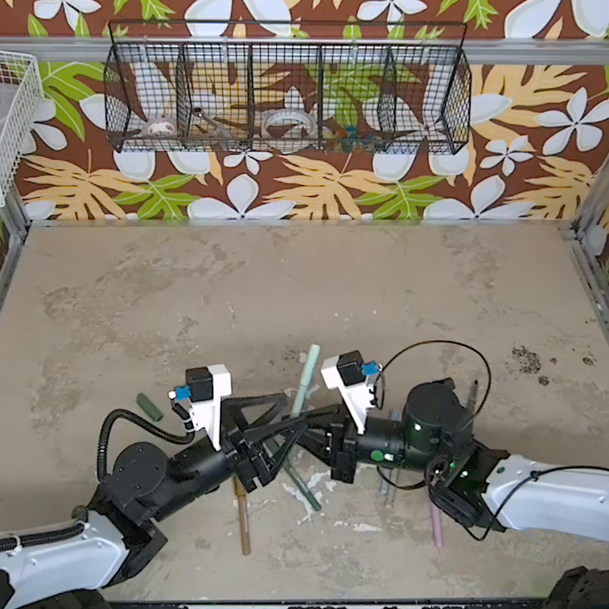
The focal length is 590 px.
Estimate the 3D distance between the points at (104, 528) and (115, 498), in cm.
5.0
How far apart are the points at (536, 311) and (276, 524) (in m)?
0.61
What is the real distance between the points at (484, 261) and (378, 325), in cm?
27.3
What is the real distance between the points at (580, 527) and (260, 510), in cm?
45.3
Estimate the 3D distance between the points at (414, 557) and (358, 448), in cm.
24.0
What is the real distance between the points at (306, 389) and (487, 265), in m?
0.61
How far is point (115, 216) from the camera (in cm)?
125.8
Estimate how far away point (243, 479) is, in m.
0.66
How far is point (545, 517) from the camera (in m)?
0.58
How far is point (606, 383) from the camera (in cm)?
100.1
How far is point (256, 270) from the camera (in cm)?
114.8
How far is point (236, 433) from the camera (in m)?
0.68
